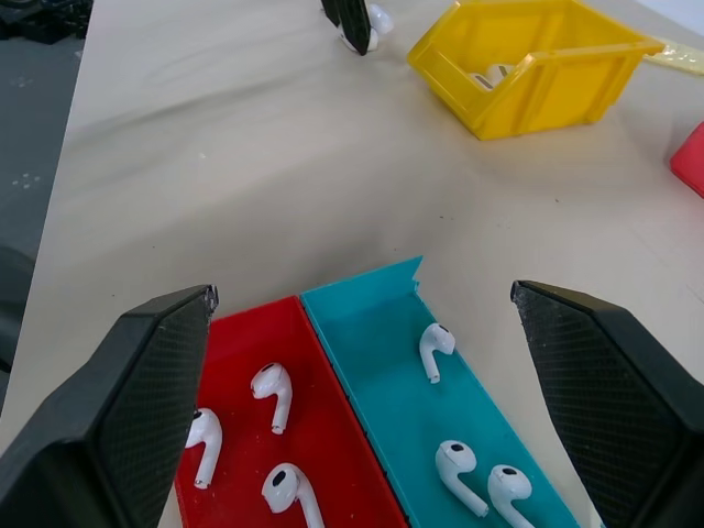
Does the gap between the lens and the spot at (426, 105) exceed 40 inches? No
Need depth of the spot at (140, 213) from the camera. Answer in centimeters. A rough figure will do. Roughly 29 centimeters
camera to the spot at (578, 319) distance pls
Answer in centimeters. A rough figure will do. Roughly 8 centimeters
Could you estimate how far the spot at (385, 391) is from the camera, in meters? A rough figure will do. Roughly 0.22 meters
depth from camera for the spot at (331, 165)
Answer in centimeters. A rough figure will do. Roughly 34 centimeters
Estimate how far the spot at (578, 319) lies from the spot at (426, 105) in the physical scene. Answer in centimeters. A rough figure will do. Roughly 37 centimeters
